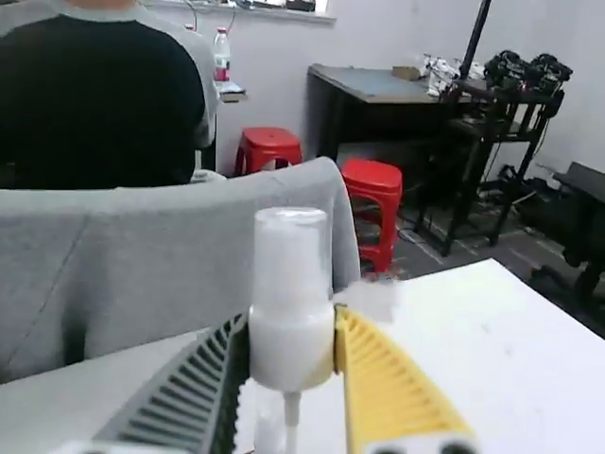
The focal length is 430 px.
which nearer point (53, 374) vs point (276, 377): point (276, 377)
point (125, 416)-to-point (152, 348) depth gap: 37.4 cm
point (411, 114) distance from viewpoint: 154.9 cm
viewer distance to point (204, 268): 44.6 cm
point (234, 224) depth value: 43.4 cm
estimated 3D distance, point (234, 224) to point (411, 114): 127.7 cm
